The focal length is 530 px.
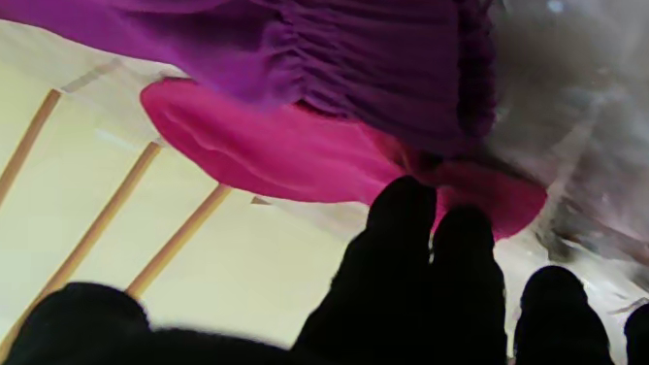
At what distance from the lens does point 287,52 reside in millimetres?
122

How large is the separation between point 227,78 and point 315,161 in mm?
86

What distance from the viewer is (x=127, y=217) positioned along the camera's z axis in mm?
445

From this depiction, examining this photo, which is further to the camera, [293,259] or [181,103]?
[293,259]

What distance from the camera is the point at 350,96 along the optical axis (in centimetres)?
12.0

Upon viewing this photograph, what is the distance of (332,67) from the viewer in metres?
0.12

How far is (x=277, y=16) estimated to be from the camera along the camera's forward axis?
0.12 metres

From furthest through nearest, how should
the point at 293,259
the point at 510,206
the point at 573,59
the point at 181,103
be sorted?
the point at 293,259, the point at 181,103, the point at 510,206, the point at 573,59

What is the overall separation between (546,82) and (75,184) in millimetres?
422

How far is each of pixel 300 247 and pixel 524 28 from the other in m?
0.33

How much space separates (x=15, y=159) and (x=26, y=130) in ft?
0.08

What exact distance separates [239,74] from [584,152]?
0.291 ft

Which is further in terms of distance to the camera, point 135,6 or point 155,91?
point 155,91

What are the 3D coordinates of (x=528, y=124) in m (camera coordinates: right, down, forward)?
(0.052, -0.014, 0.127)

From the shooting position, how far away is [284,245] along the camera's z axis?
1.363 ft

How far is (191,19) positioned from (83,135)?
373 millimetres

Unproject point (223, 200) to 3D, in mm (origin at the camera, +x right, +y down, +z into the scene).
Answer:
(-74, 12, 436)

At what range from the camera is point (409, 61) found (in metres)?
0.10

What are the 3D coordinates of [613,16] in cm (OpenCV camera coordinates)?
(5.1, -3.0, 8.4)

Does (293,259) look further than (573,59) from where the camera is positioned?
Yes

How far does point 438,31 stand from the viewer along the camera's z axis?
9.4 cm

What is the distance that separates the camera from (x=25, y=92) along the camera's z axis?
48.7 centimetres

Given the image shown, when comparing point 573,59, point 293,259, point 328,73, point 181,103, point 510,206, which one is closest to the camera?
point 573,59
